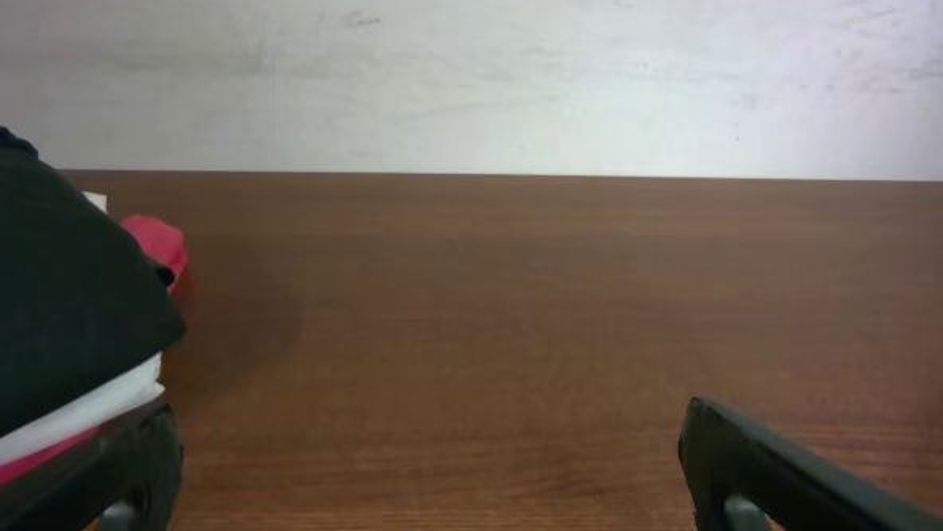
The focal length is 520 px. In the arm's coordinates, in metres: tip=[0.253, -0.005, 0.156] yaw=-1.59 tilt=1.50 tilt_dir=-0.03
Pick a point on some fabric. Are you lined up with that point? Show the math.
Fabric: at (48, 310)
Where the gripper would land if it went straight down: below the image
Error right in the image ≈ -0.173 m
Error up in the image ≈ 0.122 m
Image right, in the arm's axes = (cos(yaw), sin(yaw)) = (cos(-1.59), sin(-1.59)) = (-0.019, -1.000)
Image up, in the arm's axes = (-sin(yaw), cos(yaw)) = (1.000, -0.019)
Move = error right × image right + error up × image up = -0.173 × (-0.019, -1.000) + 0.122 × (1.000, -0.019) = (0.125, 0.171) m
Goal = tip + move = (0.253, -0.005) + (0.125, 0.171) = (0.378, 0.166) m
Length of the move = √(0.125² + 0.171²) = 0.212 m
Lined up (within 0.02 m)? 0.212 ≥ 0.02, so no
